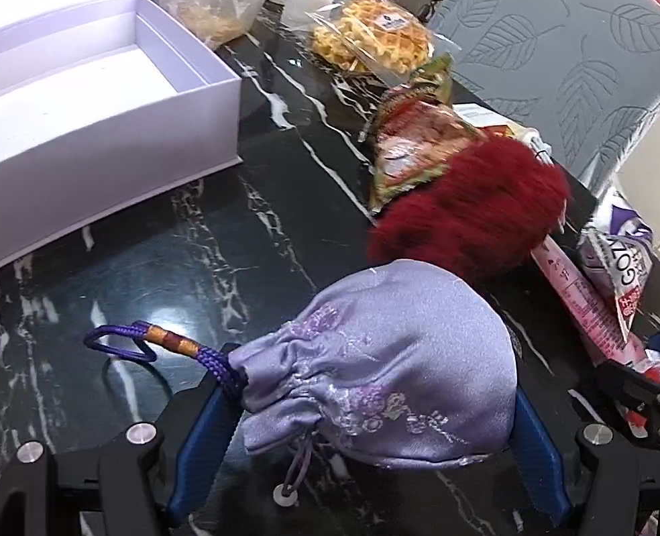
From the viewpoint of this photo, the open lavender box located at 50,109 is 25 cm away.
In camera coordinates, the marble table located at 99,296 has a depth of 18 cm.
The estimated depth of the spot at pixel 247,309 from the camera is 19 cm.
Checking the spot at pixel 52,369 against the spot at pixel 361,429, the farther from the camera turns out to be the spot at pixel 52,369.
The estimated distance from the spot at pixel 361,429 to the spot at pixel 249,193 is 17 cm.
